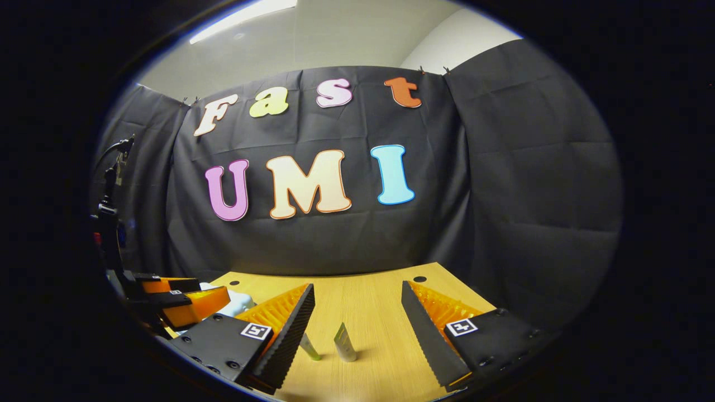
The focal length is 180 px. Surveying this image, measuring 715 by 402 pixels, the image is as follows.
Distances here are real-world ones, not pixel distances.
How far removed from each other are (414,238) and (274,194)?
2.219ft

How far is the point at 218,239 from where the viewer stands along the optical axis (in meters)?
0.72

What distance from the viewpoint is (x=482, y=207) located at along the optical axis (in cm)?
75.5

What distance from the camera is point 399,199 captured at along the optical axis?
78.0cm

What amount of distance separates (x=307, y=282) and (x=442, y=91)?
4.616 ft

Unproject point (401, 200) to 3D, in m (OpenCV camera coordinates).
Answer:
(0.197, -0.041, 0.781)

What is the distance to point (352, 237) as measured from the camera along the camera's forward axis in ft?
2.54

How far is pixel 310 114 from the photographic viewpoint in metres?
0.76

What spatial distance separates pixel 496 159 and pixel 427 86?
643mm

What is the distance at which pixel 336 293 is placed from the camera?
24.41 inches

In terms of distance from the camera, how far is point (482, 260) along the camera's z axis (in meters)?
0.75

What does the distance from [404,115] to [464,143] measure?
1.220 feet

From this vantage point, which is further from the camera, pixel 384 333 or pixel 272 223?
pixel 272 223

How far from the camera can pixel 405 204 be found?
78.2cm

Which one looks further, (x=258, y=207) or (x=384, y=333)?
(x=258, y=207)

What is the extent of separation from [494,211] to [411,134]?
1.940ft

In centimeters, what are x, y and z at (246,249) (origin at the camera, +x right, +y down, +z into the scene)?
(-54.4, 22.9, 74.0)

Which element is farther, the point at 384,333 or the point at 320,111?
the point at 320,111

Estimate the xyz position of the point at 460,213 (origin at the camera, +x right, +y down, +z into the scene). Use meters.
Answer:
(0.530, 0.028, 0.816)

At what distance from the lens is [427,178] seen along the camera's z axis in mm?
779

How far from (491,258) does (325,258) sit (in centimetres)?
83.4
